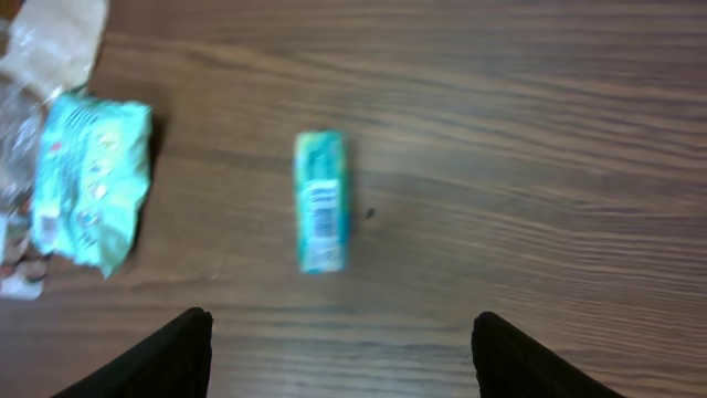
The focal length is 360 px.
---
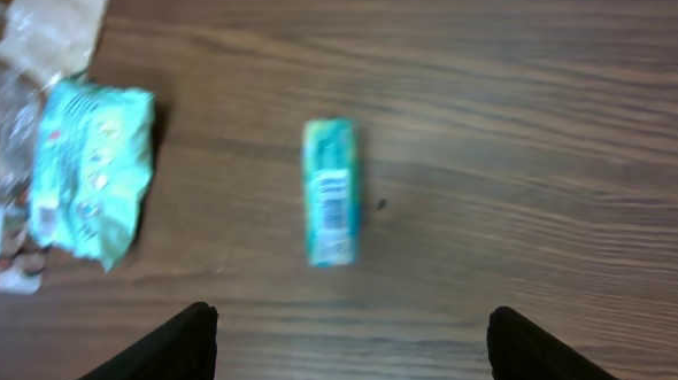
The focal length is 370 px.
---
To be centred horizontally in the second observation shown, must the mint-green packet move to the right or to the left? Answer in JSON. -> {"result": "right"}
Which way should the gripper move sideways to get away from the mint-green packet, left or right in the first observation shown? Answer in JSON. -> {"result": "right"}
